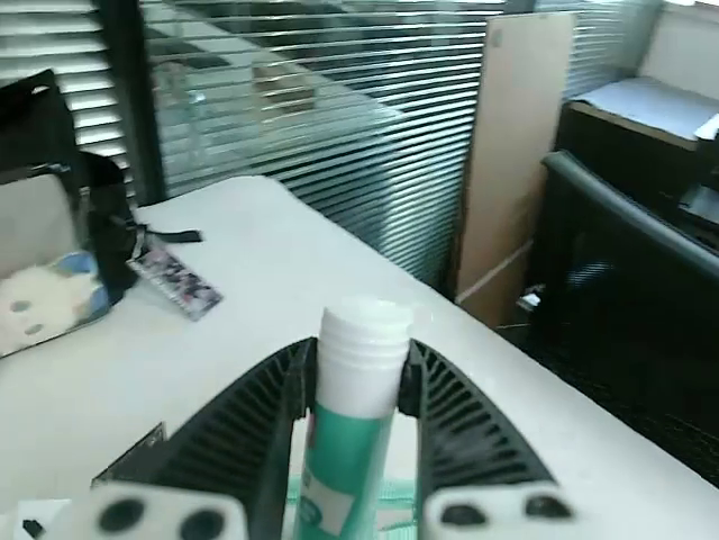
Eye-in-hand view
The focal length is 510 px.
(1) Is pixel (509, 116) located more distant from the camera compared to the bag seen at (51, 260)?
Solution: yes
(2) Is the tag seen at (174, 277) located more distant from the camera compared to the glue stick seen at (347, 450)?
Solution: yes
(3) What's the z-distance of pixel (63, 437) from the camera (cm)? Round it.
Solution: The depth is 43 cm.
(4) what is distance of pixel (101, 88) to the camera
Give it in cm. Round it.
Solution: I'd say 63 cm.
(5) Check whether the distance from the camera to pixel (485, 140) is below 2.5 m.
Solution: yes
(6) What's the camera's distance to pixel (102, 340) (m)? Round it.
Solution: 0.52 m or so.
